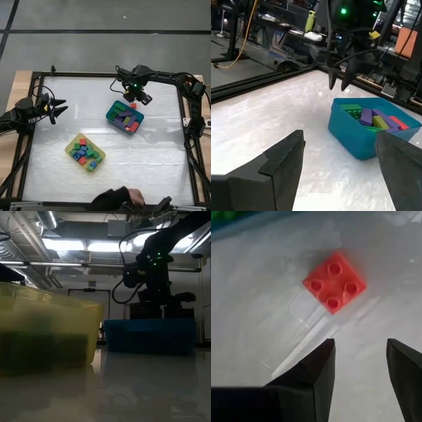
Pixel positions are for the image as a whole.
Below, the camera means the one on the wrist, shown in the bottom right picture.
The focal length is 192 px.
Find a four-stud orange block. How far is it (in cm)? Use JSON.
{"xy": [334, 281], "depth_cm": 13.0}
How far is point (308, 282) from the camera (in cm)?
13.0
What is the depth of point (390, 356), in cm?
9.6
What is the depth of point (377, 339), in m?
0.172
